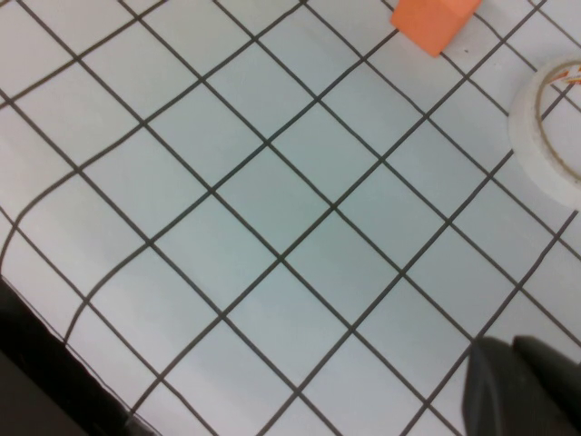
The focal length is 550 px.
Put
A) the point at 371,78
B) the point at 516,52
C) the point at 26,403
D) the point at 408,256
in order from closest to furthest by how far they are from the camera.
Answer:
the point at 26,403
the point at 408,256
the point at 371,78
the point at 516,52

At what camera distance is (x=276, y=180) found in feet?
0.918

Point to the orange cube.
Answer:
(435,21)

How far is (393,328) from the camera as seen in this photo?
26.7 cm

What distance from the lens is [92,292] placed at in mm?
246

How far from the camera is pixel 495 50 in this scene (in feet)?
1.092

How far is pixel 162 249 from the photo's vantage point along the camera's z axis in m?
0.258

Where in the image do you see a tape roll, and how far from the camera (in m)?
(550,145), 0.298 m

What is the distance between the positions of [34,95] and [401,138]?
18.9 centimetres

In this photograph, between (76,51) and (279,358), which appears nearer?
(279,358)

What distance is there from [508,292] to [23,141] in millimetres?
251

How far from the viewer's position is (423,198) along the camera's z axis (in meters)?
0.292

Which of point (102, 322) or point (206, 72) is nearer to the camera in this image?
point (102, 322)

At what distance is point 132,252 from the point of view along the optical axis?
255mm

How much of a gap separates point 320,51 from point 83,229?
0.527 feet

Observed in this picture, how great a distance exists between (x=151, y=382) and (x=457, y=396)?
0.143 metres

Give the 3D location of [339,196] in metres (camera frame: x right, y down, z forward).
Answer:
(0.029, -0.014, 0.283)

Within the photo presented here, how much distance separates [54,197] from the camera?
256 millimetres

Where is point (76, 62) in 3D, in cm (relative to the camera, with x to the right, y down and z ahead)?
(-10.4, -8.2, 27.9)
